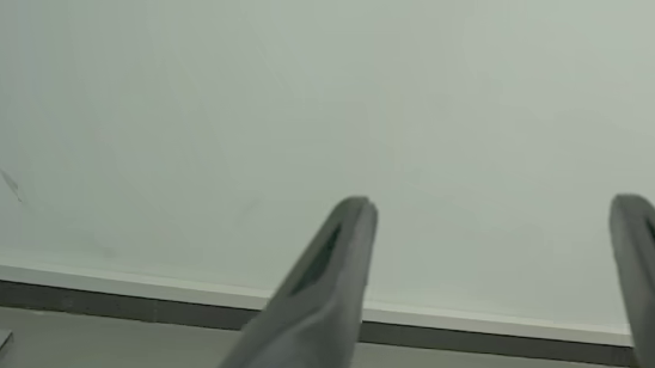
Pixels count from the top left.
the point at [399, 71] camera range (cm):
66
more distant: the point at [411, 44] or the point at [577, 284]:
point at [577, 284]
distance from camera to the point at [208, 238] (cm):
79
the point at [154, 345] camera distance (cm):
81
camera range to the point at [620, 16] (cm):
60
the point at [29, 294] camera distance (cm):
83
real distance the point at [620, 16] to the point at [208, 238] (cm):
57
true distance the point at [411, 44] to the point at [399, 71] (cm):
3
